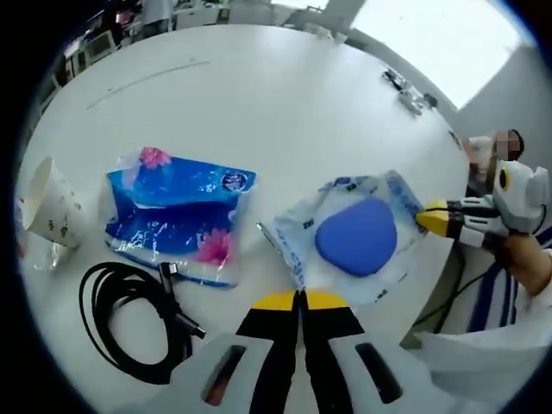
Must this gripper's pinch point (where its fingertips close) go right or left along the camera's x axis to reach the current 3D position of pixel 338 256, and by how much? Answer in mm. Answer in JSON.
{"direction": "right", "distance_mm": 43}

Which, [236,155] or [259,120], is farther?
[259,120]

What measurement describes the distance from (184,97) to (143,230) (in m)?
0.206

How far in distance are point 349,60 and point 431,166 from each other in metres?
0.573

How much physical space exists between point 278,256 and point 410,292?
17.9cm

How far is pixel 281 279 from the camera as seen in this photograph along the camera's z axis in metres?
0.147

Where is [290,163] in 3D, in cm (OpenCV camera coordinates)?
(-0.4, -5.5, 19.8)

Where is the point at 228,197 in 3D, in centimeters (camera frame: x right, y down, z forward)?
(-4.4, -1.1, 11.7)

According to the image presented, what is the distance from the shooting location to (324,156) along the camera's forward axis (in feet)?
0.726

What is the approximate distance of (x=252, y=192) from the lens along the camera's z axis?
0.557 feet

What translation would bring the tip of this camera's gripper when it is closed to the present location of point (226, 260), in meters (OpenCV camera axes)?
(-0.050, -0.013, 0.010)

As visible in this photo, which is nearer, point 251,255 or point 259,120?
point 251,255

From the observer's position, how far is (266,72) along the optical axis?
0.281m

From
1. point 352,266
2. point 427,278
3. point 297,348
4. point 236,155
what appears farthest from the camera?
point 427,278

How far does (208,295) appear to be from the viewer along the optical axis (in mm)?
122

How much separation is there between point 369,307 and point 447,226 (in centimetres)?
12.8

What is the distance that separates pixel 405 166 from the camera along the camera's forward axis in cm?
28.9

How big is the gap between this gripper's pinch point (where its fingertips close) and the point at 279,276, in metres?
0.025

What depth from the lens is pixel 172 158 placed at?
0.494ft

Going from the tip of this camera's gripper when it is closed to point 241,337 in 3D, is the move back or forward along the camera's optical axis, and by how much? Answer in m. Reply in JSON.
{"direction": "back", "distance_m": 0.064}

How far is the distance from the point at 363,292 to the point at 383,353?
119 millimetres

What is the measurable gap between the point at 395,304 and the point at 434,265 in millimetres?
118

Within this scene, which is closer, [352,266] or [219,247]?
[219,247]

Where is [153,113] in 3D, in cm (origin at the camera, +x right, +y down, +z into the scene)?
(-19.2, -13.6, 16.8)

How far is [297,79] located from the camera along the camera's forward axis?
0.298m

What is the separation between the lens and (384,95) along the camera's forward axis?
453 millimetres

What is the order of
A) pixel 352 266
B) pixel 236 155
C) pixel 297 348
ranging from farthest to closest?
pixel 236 155
pixel 352 266
pixel 297 348
